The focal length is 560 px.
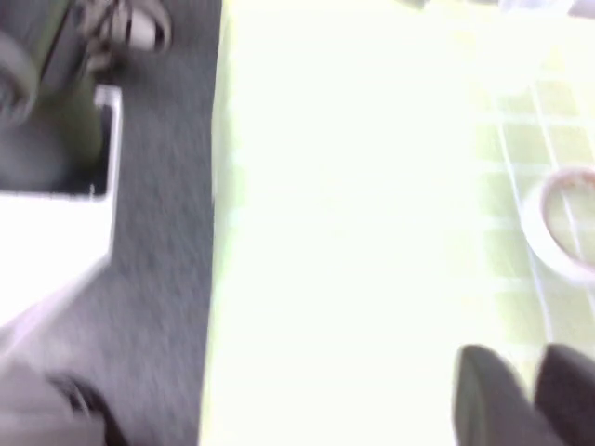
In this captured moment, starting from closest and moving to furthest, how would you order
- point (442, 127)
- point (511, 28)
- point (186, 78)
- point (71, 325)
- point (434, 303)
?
point (434, 303)
point (442, 127)
point (511, 28)
point (71, 325)
point (186, 78)

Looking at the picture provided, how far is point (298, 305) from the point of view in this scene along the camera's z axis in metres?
0.36

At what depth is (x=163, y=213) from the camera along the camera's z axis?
112.6cm

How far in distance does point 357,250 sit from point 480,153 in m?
0.13

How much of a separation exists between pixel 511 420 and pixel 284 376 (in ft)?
0.87

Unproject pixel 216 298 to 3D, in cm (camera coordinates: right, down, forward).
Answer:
(-4.7, 4.4, 35.3)

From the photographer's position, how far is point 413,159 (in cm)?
41.9

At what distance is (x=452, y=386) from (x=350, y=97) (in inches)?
8.79

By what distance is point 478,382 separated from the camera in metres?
0.10

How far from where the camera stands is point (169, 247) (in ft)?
3.61

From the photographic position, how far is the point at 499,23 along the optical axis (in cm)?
49.8

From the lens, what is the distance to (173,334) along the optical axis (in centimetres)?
104.1

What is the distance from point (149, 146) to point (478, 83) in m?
0.85

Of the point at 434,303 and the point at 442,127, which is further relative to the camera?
the point at 442,127

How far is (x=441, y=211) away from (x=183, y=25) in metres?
1.09

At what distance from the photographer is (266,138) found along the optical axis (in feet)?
1.33

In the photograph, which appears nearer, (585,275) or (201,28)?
(585,275)

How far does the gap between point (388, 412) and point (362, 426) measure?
0.062ft

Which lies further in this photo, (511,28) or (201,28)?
(201,28)

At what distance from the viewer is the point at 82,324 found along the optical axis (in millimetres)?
1018

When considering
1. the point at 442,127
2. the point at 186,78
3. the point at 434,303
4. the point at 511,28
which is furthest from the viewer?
the point at 186,78

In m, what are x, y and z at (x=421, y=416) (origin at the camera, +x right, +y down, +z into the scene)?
(0.080, 0.115, 0.346)

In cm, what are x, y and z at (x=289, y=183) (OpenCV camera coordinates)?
(0.0, -3.2, 39.3)
